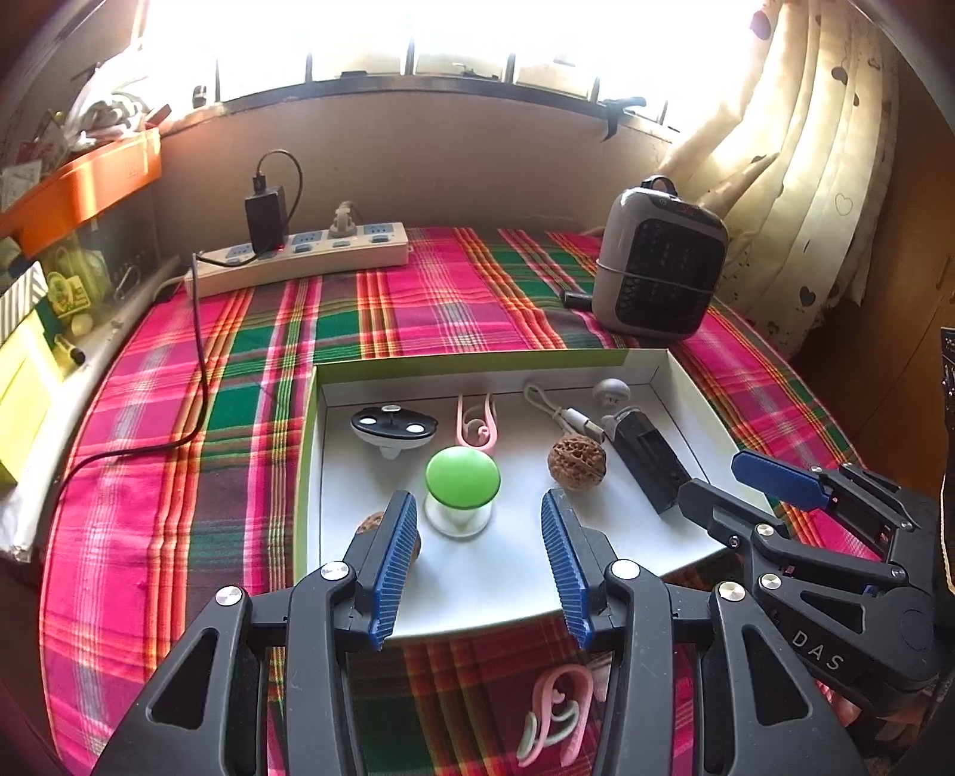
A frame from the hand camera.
**Question:** Suppose one were moved onto the camera's line of sight to the other, both keeping their distances. Which of the walnut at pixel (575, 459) or the pink clip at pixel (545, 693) would do the blocking?
**Answer:** the pink clip

**Question:** By the rule that equal-sized things look smaller with distance, which of two equal-sized objects at these positions would seem largest, the pink clip or the walnut?
**Answer:** the pink clip

